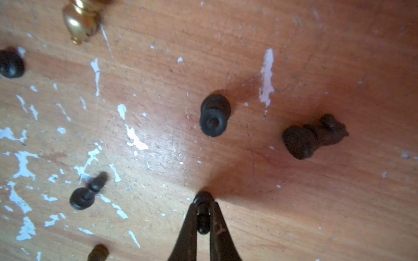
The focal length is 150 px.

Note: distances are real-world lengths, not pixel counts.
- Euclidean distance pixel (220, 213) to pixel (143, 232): 8cm.
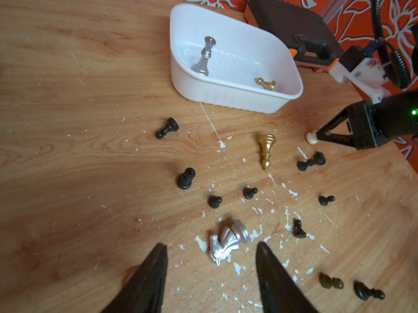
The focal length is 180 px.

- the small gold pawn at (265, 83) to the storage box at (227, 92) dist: 14cm.
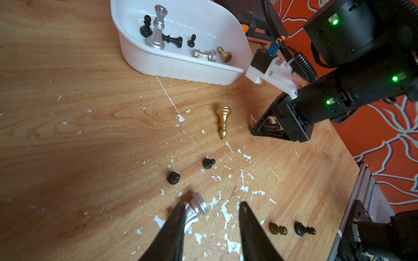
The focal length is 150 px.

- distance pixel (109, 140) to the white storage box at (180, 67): 14cm.
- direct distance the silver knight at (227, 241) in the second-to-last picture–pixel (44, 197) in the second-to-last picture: 20cm.
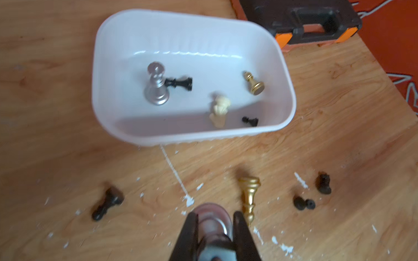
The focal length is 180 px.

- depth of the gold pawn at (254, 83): 30cm.
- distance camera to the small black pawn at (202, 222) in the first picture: 9cm.
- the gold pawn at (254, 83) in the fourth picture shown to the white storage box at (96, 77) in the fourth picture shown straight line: 22cm.
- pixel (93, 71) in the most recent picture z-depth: 19cm.
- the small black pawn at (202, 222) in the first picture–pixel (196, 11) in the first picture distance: 11cm.
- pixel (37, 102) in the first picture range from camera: 10cm.
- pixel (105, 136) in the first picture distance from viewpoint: 10cm.
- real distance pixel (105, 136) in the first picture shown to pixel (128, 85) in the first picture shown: 4cm.
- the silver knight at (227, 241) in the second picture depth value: 21cm.
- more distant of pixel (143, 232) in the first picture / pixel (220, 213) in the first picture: Pixel (143, 232) in the first picture.
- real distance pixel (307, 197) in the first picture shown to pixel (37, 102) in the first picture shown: 20cm.
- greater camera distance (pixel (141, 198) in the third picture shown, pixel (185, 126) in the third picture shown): Pixel (185, 126) in the third picture shown.
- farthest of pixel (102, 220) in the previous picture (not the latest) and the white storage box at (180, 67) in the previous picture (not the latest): The white storage box at (180, 67) in the previous picture (not the latest).
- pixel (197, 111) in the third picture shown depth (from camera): 27cm.
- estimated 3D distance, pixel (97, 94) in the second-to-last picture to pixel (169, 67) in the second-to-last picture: 10cm.
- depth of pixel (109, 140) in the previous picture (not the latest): 18cm.
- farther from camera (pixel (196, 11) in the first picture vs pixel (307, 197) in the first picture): Pixel (307, 197) in the first picture.
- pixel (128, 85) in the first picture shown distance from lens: 9cm.
